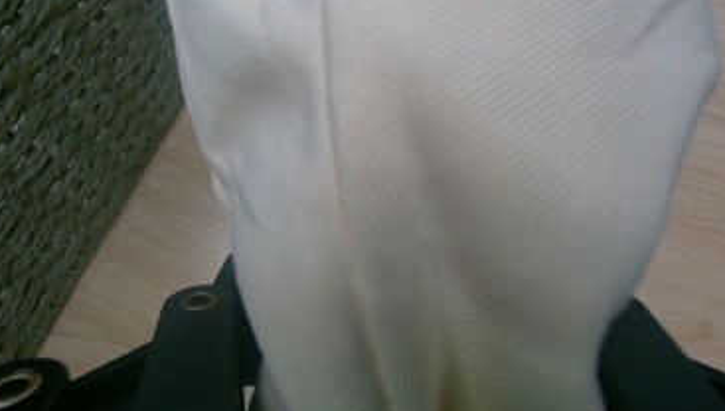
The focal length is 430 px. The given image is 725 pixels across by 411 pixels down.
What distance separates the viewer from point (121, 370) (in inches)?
2.66

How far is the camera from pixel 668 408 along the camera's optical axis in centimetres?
5.5

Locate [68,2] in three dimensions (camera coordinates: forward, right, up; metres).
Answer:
(0.130, -0.094, 0.064)

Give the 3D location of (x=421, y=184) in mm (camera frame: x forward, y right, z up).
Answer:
(57, 8, 3)

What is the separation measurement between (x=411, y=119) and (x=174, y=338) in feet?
0.159

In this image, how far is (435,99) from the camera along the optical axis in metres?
0.054

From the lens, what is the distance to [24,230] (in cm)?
14.5

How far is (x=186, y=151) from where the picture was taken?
21.1 cm

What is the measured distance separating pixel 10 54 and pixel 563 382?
0.157 m

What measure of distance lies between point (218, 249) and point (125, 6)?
0.347 feet

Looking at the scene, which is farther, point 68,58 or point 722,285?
point 722,285

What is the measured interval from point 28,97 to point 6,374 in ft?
0.344

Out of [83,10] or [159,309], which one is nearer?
[83,10]

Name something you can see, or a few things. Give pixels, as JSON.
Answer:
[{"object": "cloth", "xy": [457, 190]}]

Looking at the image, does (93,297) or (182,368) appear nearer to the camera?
(182,368)

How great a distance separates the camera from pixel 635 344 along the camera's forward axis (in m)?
0.065

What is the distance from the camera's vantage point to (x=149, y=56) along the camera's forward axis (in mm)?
177

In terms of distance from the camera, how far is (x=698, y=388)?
0.059 m
